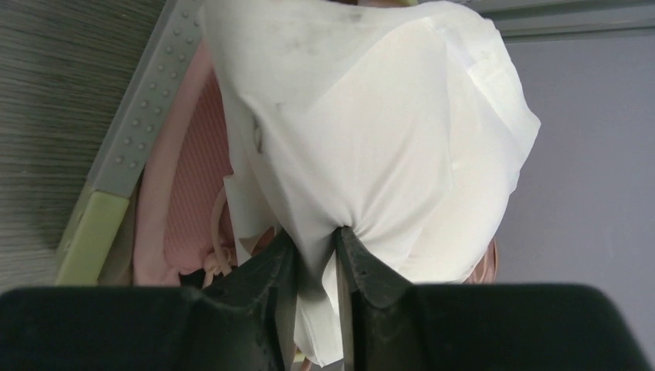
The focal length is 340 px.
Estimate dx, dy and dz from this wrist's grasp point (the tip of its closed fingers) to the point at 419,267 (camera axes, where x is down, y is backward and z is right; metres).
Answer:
(0.025, -0.034, 0.055)

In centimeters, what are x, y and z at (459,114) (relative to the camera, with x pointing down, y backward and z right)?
(-4.1, -18.1, 7.4)

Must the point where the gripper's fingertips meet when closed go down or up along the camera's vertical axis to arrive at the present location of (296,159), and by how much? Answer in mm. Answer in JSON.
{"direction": "up", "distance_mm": 28}

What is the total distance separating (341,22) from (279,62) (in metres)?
0.034

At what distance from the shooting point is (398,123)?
0.145 m

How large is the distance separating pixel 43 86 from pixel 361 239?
0.522 feet

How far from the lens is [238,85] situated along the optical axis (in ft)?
0.347

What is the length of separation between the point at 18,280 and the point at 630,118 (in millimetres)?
393

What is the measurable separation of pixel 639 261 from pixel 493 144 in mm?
150

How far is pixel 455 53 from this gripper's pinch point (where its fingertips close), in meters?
0.115

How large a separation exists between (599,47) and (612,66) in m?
0.018

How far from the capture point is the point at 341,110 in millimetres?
128

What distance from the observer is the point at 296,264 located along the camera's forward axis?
119mm

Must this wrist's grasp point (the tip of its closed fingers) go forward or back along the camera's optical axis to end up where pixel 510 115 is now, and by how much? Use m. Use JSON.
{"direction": "forward", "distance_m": 0.053}

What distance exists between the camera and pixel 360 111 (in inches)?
5.27

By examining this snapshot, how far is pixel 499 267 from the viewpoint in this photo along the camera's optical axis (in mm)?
299

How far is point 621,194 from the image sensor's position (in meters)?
0.242

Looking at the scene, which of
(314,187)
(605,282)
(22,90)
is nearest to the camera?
(314,187)

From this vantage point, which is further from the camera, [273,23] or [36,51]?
[36,51]

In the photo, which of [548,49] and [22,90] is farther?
[548,49]

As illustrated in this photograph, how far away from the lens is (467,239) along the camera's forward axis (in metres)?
0.200

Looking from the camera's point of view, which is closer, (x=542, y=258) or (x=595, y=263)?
(x=595, y=263)

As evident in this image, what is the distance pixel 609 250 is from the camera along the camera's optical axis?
246mm

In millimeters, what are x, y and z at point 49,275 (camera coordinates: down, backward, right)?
(44, -170, -141)

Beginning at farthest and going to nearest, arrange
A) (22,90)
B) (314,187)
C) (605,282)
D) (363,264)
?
(605,282), (22,90), (314,187), (363,264)

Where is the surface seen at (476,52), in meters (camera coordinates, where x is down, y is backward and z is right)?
(-0.073, -0.178, 0.082)

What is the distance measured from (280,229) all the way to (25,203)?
129 millimetres
